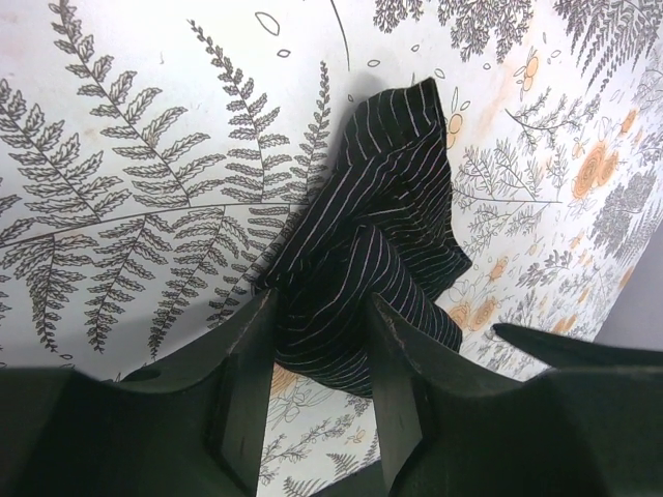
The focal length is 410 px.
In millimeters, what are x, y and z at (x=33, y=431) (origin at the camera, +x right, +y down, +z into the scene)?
(-22, 14, 31)

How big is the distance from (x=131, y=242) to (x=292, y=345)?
0.063 meters

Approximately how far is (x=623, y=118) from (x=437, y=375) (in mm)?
342

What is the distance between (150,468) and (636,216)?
574 millimetres

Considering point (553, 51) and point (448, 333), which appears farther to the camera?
point (553, 51)

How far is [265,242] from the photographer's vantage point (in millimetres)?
146

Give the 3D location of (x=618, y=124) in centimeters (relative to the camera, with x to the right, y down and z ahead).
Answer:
(22.9, -9.9, 31.1)

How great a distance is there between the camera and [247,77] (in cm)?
11.6

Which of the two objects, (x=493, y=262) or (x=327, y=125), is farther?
(x=493, y=262)

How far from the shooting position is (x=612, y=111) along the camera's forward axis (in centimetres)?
29.2

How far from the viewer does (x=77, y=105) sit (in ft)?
0.308

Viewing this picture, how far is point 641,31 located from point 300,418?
32.5 cm

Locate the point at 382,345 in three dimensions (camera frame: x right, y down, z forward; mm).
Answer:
(15, 24, 104)

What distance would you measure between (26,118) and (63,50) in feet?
0.056

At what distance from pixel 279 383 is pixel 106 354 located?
81 millimetres

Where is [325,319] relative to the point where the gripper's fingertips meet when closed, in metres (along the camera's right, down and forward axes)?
(0.002, 0.005, -0.009)

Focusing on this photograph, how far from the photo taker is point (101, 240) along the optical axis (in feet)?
0.361

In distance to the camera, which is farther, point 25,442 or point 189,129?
point 189,129

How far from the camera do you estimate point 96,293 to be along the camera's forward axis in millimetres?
115

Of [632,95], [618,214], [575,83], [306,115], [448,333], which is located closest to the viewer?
[306,115]

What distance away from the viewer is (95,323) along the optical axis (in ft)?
0.389

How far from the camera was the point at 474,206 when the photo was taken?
0.226 m

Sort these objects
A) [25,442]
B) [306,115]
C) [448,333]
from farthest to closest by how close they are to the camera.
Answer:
[448,333] → [306,115] → [25,442]

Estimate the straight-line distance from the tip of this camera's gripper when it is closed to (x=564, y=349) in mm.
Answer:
97

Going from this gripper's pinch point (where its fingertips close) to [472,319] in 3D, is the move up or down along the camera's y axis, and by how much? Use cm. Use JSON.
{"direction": "down", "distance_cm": 3.1}

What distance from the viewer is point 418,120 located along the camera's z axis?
0.448ft

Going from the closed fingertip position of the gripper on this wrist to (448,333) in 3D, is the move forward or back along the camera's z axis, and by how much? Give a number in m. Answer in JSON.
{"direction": "forward", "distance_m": 0.037}
